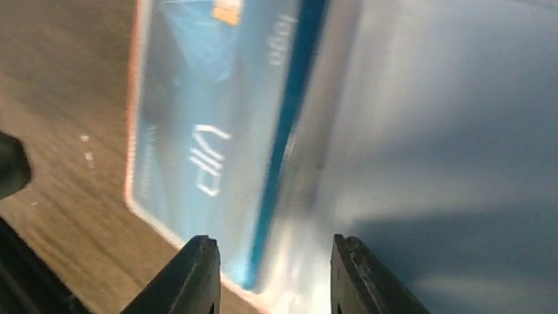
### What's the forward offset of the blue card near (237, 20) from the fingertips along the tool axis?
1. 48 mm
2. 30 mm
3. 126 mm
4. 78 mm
2

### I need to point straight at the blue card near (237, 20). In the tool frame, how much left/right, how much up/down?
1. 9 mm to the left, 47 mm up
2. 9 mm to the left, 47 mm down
1

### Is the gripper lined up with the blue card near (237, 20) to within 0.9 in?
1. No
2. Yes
1

